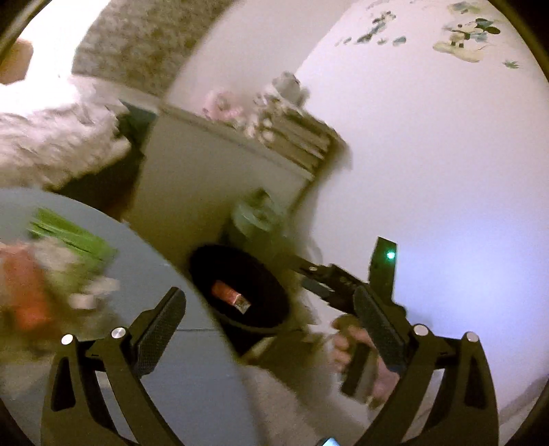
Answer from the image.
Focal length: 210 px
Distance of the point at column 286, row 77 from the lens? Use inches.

42.6

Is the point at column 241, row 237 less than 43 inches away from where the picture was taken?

Yes

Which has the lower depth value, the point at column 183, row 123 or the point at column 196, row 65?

point at column 183, row 123

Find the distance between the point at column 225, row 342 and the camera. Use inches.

9.4

